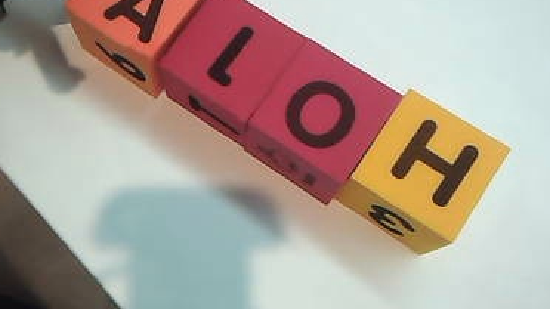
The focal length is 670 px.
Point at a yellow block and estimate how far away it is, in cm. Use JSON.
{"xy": [428, 167], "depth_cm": 28.9}
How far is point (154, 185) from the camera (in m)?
0.34
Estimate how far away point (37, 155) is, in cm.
34.9
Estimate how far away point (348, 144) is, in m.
0.29
